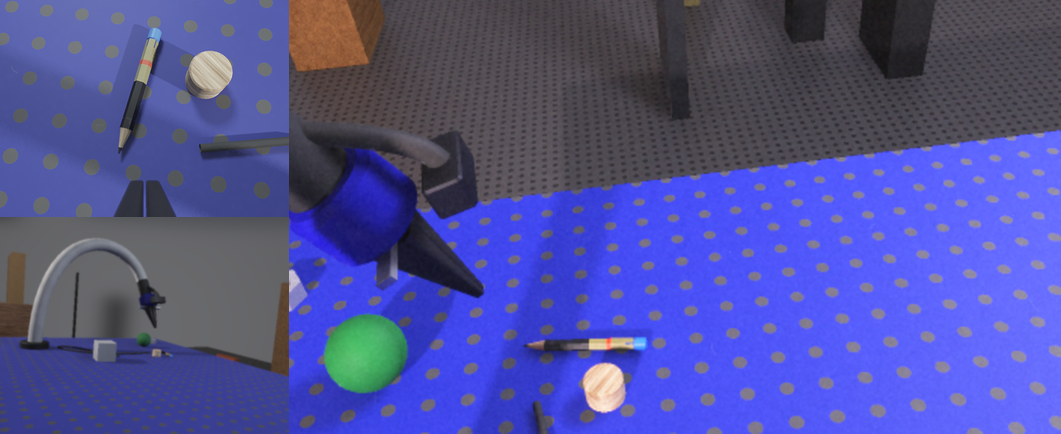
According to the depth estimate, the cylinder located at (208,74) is 0.16 meters from the camera.
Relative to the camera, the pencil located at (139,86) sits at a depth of 0.17 meters.
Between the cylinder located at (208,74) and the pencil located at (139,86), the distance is 0.05 meters.
